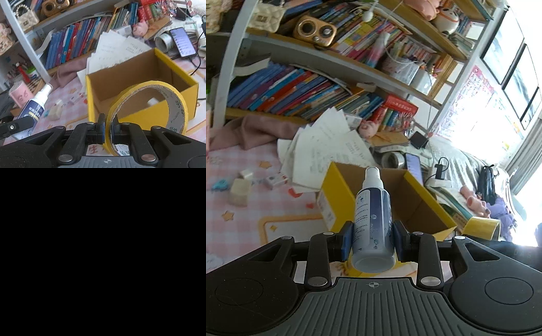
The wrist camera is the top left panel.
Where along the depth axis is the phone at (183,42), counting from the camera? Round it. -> I'd estimate 51 centimetres.
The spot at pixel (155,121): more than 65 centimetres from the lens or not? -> nope
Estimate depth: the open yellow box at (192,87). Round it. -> That's 24 centimetres.
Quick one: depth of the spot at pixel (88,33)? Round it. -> Around 76 centimetres.
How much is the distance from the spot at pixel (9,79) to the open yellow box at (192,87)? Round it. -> My estimate is 113 centimetres.
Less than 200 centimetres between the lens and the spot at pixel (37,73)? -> yep
